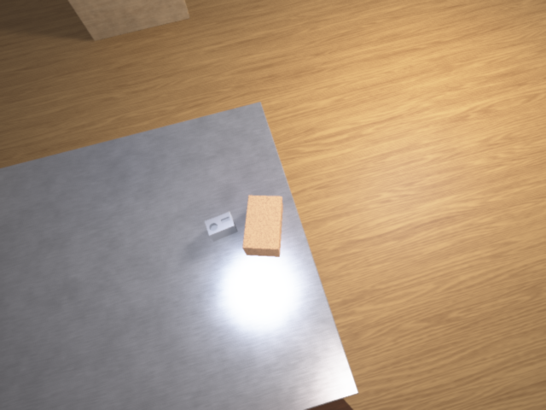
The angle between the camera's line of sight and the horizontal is 65°.
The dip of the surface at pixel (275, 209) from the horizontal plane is 0°.
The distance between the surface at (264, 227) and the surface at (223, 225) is 105 mm.
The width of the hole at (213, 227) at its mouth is 21 mm.
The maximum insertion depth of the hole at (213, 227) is 13 mm.
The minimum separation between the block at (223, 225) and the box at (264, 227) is 30 mm.
